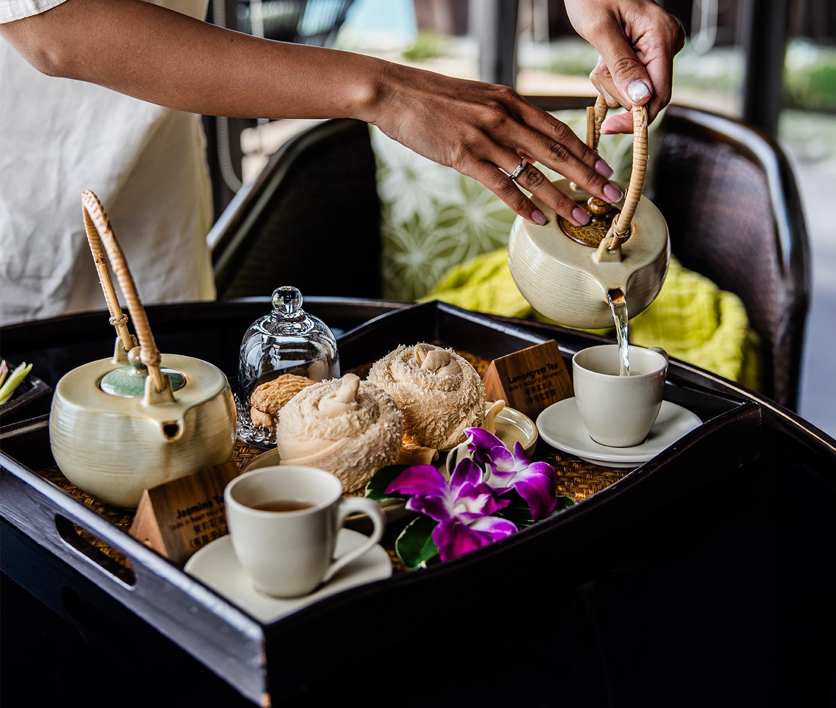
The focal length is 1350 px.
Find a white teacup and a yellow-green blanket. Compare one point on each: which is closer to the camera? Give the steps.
White teacup: pixel (292, 530), depth ~ 73.0 cm
Yellow-green blanket: pixel (662, 324), depth ~ 160.6 cm
Depths: 73.0 < 160.6
Closer to the camera: white teacup
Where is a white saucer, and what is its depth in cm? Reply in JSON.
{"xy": [275, 608], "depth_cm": 75.1}
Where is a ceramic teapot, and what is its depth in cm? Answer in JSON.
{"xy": [135, 400], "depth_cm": 82.0}
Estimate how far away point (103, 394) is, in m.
0.829
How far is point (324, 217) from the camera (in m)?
1.777
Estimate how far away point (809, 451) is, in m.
0.975
